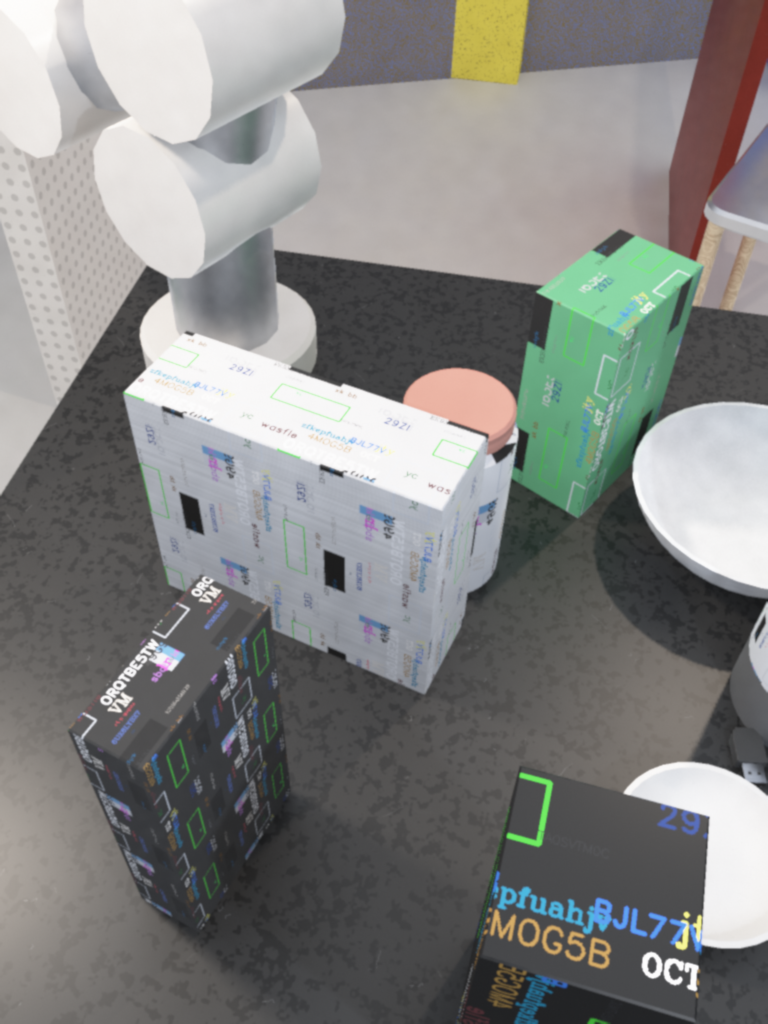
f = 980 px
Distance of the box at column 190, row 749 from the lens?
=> 15.7 inches.
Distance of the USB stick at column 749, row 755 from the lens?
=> 22.1 inches.
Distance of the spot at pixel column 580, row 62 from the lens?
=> 116.6 inches.
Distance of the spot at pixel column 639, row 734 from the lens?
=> 22.7 inches.
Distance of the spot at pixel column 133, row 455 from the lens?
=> 28.5 inches.
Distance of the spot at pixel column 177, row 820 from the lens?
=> 16.3 inches.
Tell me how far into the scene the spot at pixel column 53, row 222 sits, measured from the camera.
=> 63.9 inches.
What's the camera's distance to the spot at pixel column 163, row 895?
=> 18.9 inches.
